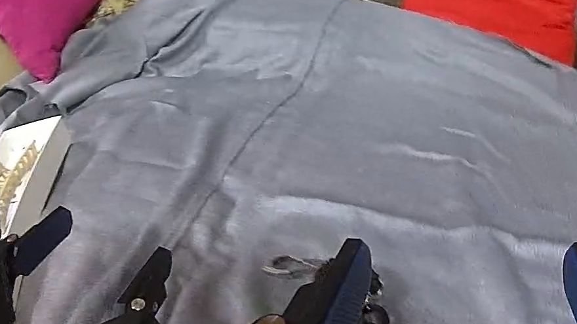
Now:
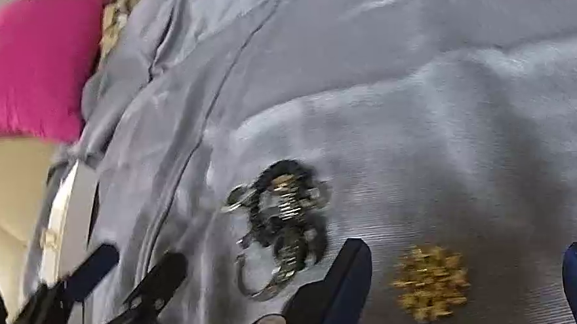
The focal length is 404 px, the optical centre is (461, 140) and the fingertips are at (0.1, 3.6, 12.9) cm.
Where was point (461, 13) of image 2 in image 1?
[484, 194]
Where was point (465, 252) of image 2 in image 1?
out of view
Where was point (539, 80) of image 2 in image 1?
[536, 264]
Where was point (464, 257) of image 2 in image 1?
out of view
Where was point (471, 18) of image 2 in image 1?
[491, 202]
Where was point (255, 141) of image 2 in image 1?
[292, 219]
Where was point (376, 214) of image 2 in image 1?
[425, 319]
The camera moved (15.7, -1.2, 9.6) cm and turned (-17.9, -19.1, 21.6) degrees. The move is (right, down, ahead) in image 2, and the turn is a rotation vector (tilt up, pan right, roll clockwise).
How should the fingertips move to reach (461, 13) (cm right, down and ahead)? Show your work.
Same point in image 1: (484, 194)
Lens distortion: small
Corrected for the turn = (484, 194) rotated by (17.9, 19.1, -21.6) degrees = (622, 27)
Shift in x = 622 - 461 = 161 px
Pixels from centre = 622 - 461 = 161 px
Depth = (focal length · move right - pixels from centre · move ahead) / shift = (404 · 15.7 - 161 · 9.6) / 161 = (6342.8 - 1545.6) / 161 = 4797.2 / 161 = 29.8 cm
Right of the camera ≈ 0.0 cm
Down from the camera ≈ -9.7 cm
From the fingertips = (right, down, depth) - fingertips = (0.0, -9.7, 29.8) - (0.1, 3.6, 12.9) = (-0.1, -13.3, 16.9) cm
Between the fingers? no
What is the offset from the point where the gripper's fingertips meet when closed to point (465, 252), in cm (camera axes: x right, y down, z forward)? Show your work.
Same point in image 1: out of view, so can't triangulate
Depth ≈ 18.4 cm
Right of the camera ≈ 0.2 cm
Down from the camera ≈ 5.3 cm
From the fingertips = (right, down, depth) - fingertips = (0.2, 5.3, 18.4) - (0.1, 3.6, 12.9) = (0.1, 1.7, 5.5) cm
Between the fingers? no
